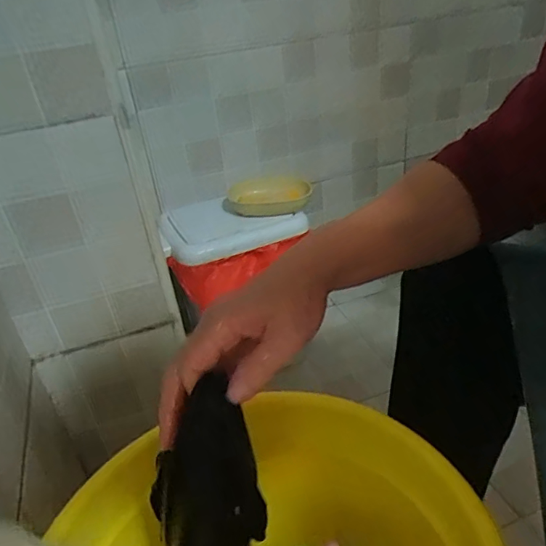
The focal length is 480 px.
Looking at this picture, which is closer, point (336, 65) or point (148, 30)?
point (148, 30)

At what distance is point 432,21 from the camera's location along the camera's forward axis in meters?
1.11

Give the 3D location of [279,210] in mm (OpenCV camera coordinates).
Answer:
(12, -112, 867)

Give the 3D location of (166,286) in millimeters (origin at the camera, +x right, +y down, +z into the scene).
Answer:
(-154, 19, 693)

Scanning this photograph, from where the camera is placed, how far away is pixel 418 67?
1.13 metres

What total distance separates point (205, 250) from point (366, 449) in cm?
43.0

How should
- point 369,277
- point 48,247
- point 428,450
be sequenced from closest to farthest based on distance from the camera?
point 369,277
point 428,450
point 48,247

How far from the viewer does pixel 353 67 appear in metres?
1.07

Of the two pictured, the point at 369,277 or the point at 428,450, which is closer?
the point at 369,277

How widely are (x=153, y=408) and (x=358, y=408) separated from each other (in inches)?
15.35

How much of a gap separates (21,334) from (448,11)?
3.693ft

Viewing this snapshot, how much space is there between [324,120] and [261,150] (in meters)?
0.17

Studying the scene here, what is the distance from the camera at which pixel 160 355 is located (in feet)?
2.39

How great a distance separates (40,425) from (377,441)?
497 millimetres

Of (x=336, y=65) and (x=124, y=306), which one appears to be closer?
(x=124, y=306)

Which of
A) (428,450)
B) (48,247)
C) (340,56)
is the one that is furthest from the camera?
(340,56)

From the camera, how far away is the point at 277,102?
1064 mm

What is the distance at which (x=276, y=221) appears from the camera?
85.1cm

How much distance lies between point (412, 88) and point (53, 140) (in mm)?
875

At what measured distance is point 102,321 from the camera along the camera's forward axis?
2.219 feet

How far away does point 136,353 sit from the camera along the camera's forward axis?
2.343 ft

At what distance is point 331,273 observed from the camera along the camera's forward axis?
35.8 cm

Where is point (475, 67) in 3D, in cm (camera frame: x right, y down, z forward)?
(52.1, -52.8, 123.5)
